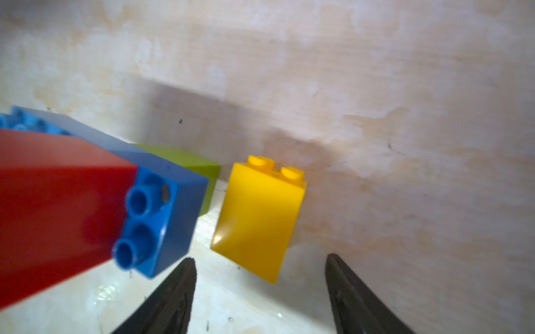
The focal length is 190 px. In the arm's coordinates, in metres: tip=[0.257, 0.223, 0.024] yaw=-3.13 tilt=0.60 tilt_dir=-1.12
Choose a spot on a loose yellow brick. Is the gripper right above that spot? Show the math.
Loose yellow brick: at (258, 220)
Where the gripper would land: (269, 255)
Error right in the picture ≈ 0.003 m
Error up in the picture ≈ 0.026 m
Picture right, in the arm's axes = (cos(yaw), sin(yaw)) = (cos(-3.13), sin(-3.13)) = (-1.000, -0.012)
Picture up, in the arm's axes = (-sin(yaw), cos(yaw)) = (0.012, -1.000)
Move = error right * picture right + error up * picture up = 0.003 * (-1.000, -0.012) + 0.026 * (0.012, -1.000) = (-0.003, -0.026) m
Target = tip + move = (0.257, 0.223) + (-0.003, -0.026) = (0.254, 0.197) m
Length of the move = sqrt((-0.003)^2 + (-0.026)^2) = 0.026 m
Lined up (within 0.02 m)? 0.026 >= 0.02, so no
